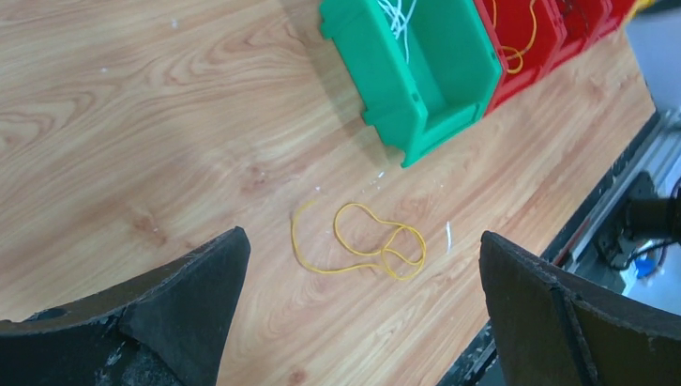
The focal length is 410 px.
### Give the range difference of the point at column 347, row 170 relative to the point at column 4, row 380. Answer in cm. Number only.
32.9

### I'm trying to tell which is farther from the camera, the point at column 378, row 283 or the point at column 198, row 278.
point at column 378, row 283

### What is the distance between the camera and the point at column 468, row 284? Answer in cm. Number only.
44.2

### Is the camera more than 100 centimetres away from the point at column 515, row 23? Answer yes or no.
No

### How far does the camera sit from the point at column 536, row 115? Answer in cm. Number only.
52.6

